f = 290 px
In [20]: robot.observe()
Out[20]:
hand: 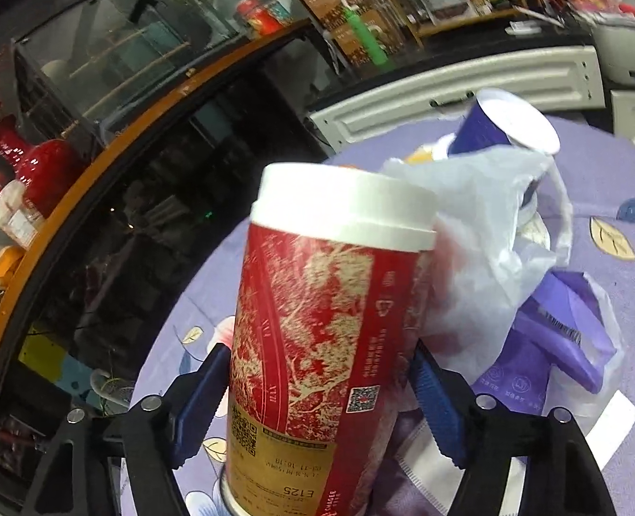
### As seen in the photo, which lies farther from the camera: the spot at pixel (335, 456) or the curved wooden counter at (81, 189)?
That's the curved wooden counter at (81, 189).

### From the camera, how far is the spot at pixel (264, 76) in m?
It's about 1.137 metres away.

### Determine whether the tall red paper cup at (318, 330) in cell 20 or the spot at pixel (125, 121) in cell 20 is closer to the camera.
The tall red paper cup at (318, 330) in cell 20 sits closer.

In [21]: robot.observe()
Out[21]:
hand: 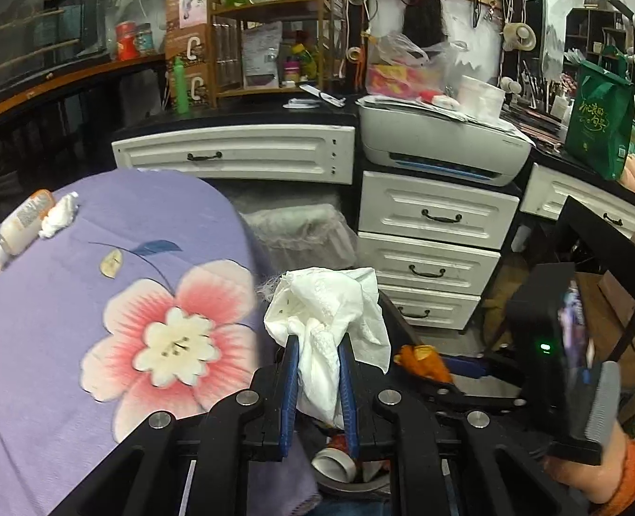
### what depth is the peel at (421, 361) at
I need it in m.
It's 0.234 metres away.

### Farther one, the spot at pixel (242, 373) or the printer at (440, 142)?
The printer at (440, 142) is farther.

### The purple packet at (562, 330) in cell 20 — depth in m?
Approximately 0.066 metres.

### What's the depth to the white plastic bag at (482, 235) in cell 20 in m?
Maybe 0.087 metres.

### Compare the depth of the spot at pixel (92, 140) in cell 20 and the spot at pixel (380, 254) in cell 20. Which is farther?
The more distant is the spot at pixel (92, 140) in cell 20.

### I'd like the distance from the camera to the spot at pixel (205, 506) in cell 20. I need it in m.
0.176 metres, roughly.

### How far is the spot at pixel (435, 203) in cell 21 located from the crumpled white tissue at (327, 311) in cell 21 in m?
That's roughly 0.661 metres.

